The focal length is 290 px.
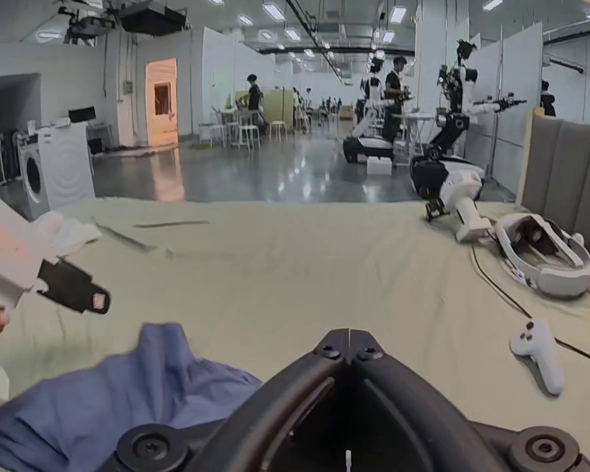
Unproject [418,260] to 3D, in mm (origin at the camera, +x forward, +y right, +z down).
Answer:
(588, 270, 59)

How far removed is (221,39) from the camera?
240.69 inches

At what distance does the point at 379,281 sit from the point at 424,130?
13.850ft

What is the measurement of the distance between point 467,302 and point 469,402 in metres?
0.21

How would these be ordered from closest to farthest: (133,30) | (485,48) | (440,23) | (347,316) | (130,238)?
(347,316) → (130,238) → (485,48) → (440,23) → (133,30)

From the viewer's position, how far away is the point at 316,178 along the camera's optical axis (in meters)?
3.25

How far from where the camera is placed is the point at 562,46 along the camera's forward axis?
4.14 meters

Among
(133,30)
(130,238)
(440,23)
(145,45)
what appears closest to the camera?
(130,238)

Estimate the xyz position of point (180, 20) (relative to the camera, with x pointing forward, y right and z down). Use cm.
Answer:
(549.4, -318.4, -516.5)

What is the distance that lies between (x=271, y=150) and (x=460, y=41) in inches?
142.71

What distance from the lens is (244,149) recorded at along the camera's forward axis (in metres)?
5.28

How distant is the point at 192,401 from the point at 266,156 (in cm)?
445.9

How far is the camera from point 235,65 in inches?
253.20

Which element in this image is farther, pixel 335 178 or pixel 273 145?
pixel 273 145

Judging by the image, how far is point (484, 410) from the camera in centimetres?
25.2

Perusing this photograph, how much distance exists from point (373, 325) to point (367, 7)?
820.6cm

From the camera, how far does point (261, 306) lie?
1.593ft

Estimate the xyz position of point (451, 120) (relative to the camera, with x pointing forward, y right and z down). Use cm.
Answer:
(214.4, 138.6, -104.1)

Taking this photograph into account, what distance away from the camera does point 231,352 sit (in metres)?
0.39

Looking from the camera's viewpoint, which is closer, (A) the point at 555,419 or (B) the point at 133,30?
(A) the point at 555,419

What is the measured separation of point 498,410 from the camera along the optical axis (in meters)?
0.24

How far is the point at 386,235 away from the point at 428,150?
2115 mm
